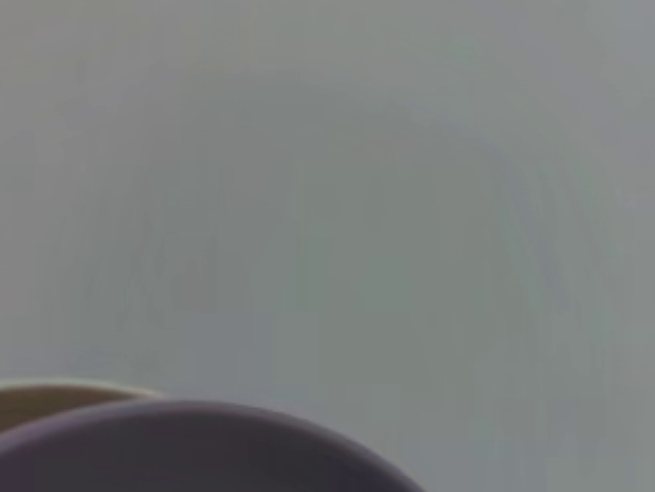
- Determine the distance from the spot at (191, 381) to the spot at (612, 122).
A. 34 cm
B. 16 cm
C. 8 cm
D. 4 cm
- B
- Camera-to-spot at (587, 335) range?
A. 23 cm
B. 90 cm
C. 45 cm
- C
- Along the viewing direction, how far away is the spot at (472, 24)?
A. 78 cm
B. 45 cm
C. 132 cm
D. 27 cm
- B
- From the camera, how far is the spot at (191, 381)?
A. 30 cm
B. 42 cm
- B
- Depth estimate for the spot at (612, 122), please.
A. 46 cm
B. 26 cm
- A
- What's the range from the camera to the spot at (479, 335)?
A. 89 cm
B. 44 cm
- B
